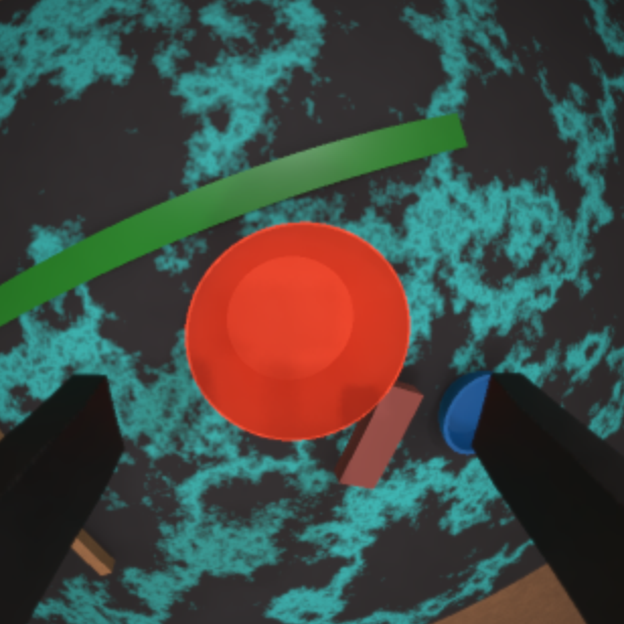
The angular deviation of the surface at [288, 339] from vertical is 90°.
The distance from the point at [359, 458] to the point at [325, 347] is 6.6 cm.
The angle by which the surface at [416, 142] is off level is 0°.
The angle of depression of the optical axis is 72°.
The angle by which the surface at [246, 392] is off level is 61°.
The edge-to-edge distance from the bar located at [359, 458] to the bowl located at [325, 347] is 2.1 cm.
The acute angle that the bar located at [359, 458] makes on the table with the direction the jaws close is 69°.
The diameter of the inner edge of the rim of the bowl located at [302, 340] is 9.0 cm.
